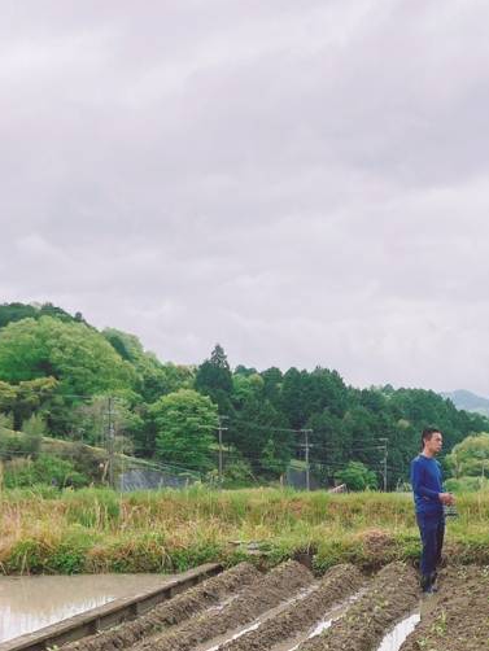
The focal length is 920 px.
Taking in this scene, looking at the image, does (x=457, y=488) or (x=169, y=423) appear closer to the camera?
(x=457, y=488)

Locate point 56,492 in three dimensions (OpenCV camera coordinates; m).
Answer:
(-4.00, 3.58, 19.69)

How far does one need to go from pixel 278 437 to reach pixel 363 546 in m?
52.2

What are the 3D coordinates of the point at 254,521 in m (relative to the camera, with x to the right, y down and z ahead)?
(0.18, 3.77, 17.35)

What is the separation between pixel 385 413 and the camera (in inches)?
2984

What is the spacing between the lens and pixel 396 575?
12.0 meters

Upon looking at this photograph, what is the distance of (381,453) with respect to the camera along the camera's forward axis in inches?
2706

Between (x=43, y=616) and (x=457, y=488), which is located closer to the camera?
(x=43, y=616)

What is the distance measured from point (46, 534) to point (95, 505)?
3.16 metres

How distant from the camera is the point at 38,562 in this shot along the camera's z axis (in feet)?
46.3

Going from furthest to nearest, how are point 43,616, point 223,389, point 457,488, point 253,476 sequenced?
point 223,389 → point 253,476 → point 457,488 → point 43,616

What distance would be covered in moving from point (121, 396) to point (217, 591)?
6356 cm

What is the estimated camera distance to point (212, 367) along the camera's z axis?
81.0 metres

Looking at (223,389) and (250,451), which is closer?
(250,451)

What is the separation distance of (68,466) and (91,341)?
29.0m

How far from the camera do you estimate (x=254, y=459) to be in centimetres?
6480

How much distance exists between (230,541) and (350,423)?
55.5 metres

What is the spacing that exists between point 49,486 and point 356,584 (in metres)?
9.90

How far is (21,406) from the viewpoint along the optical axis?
2795 inches

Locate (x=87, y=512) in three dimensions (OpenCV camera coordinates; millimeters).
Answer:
(-2947, 3538, 17239)

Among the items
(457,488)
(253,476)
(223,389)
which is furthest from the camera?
(223,389)

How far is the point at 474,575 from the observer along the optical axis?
12.0 meters

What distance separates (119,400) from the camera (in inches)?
2816
